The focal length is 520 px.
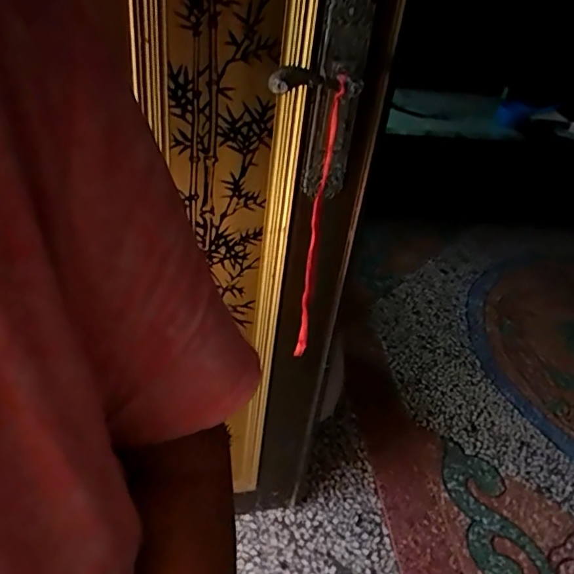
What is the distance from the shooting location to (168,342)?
21.9 centimetres

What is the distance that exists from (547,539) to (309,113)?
1184 mm

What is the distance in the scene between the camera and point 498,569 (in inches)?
47.03

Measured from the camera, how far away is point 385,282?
1881 millimetres

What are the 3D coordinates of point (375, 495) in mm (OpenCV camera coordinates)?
(223, 527, 1322)

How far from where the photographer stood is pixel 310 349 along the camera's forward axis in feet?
2.93

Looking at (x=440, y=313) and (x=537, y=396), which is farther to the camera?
(x=440, y=313)

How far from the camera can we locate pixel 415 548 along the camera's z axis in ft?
4.00

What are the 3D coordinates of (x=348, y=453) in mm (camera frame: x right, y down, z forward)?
(164, 446, 1398)

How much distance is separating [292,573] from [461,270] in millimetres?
1288

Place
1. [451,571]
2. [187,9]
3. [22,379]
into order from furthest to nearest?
[451,571] → [187,9] → [22,379]

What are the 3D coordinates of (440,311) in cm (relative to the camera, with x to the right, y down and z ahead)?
(54.2, 8.7, 185.1)

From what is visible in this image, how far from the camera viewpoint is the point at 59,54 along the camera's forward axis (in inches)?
6.77

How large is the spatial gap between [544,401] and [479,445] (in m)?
0.27

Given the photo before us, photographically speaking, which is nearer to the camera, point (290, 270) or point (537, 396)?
point (290, 270)

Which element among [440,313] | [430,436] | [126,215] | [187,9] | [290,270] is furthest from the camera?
[440,313]

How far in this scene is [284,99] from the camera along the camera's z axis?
0.65 metres

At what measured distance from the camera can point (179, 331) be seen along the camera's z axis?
0.22 metres

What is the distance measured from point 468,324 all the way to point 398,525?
77.8 cm

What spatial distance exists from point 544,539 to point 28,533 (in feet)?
4.60

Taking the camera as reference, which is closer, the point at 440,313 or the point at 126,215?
the point at 126,215

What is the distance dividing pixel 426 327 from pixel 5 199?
67.95 inches

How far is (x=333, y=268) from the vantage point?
2.729 feet
